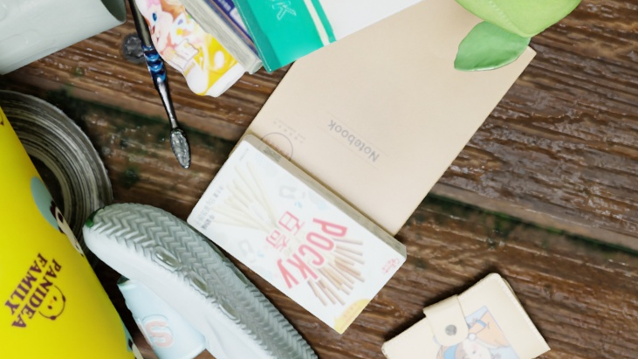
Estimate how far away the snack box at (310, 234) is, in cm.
63.3
